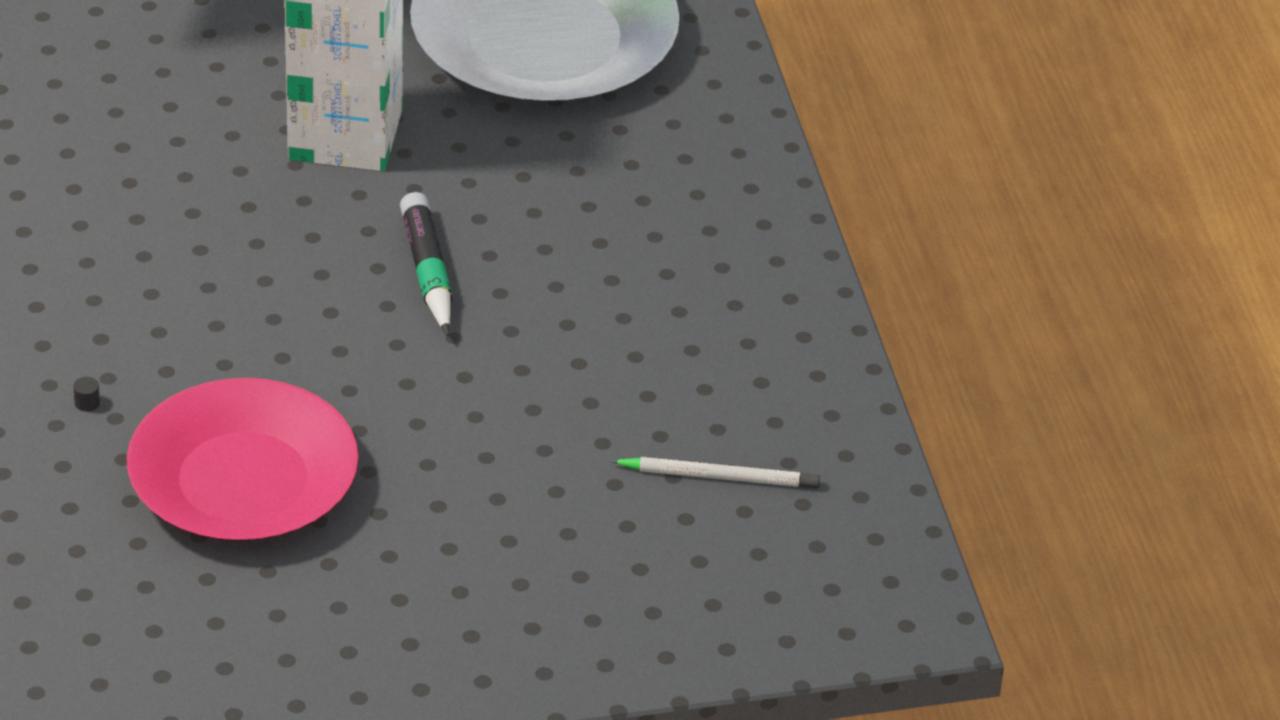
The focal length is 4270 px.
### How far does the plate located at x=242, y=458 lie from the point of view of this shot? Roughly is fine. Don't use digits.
Two hundred sixty-six centimetres.

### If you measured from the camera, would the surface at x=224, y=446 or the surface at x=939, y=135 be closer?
The surface at x=224, y=446.

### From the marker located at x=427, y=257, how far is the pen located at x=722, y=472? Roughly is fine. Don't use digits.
Twenty-six centimetres.

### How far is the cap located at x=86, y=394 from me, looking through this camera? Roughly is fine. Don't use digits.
Two hundred sixty-eight centimetres.

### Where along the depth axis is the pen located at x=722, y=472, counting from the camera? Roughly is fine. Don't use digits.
Two hundred sixty-six centimetres.

